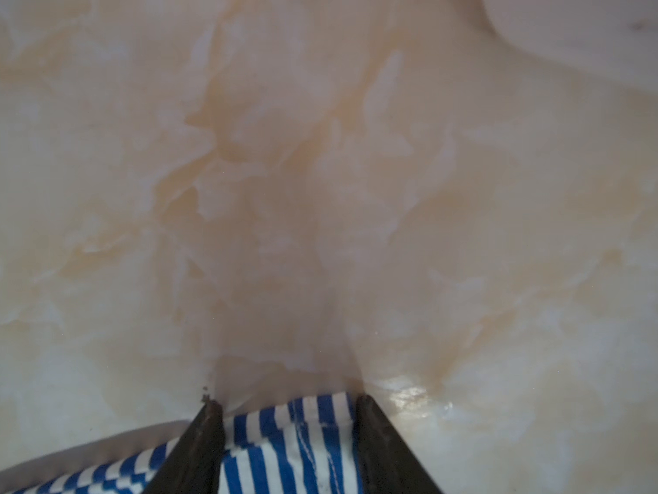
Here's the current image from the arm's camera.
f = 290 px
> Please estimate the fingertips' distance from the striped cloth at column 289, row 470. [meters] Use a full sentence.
The distance separating the striped cloth at column 289, row 470 from the fingertips is 0.014m.
